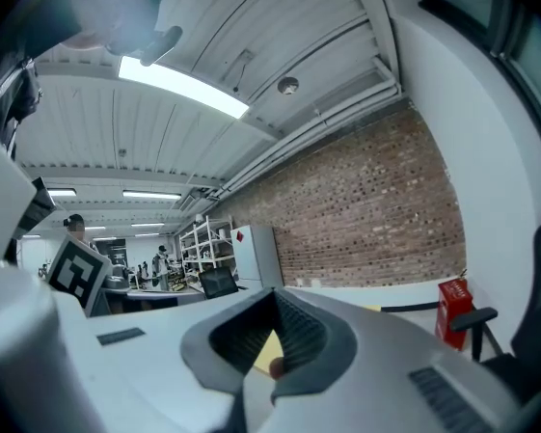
distance from camera to the spot at pixel (298, 215)? A rough figure will do. Say it as you would aloud.

Two hundred twenty-one centimetres.

distance from camera to the spot at pixel (160, 213)? A rough figure will do. Say it as you would aloud.

Three hundred eighty-seven centimetres.

distance from camera to the spot at pixel (217, 187)? A rough figure will do. Say it as you would aloud.

Three hundred sixteen centimetres.

distance from camera to the spot at pixel (402, 212)? A rough figure will do. Say it as you would aloud.

One hundred twenty-seven centimetres.

distance from camera to the spot at pixel (234, 127)? A rough figure will do. Say it as you would aloud.

One hundred eighty-five centimetres.

